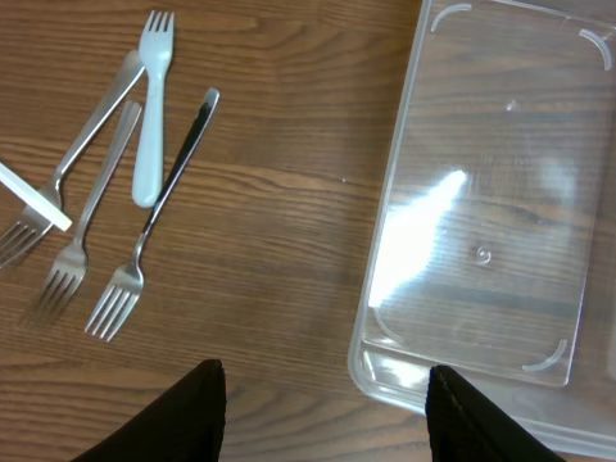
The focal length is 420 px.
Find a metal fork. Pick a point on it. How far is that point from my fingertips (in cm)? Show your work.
Where the fingertips would meet: pixel (324, 379), depth ≈ 9.5 cm
Metal fork: pixel (68, 268), depth ≈ 30.7 cm
Ahead = object depth - fingertip depth = 30.7 - 9.5 = 21.2 cm
Right of the fingertips ≈ -19.2 cm
Down from the fingertips ≈ -0.6 cm
Total distance = sqrt(ahead^2 + right^2 + down^2) = sqrt(21.2^2 + (-19.2)^2 + (-0.6)^2) = 28.6 cm
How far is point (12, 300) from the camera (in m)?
0.30
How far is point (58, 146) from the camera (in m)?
0.32
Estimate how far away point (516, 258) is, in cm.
31.3
